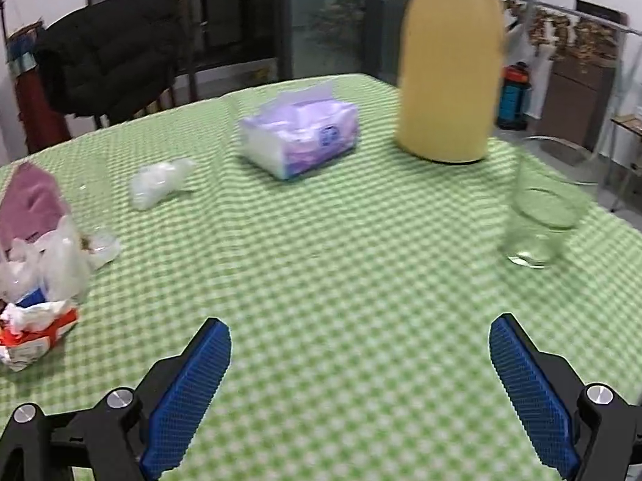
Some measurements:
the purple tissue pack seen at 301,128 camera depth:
17.1 inches
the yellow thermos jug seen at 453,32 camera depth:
15.9 inches
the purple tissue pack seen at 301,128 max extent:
6.2 inches
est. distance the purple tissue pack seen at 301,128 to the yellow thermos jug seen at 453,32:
8.6 inches
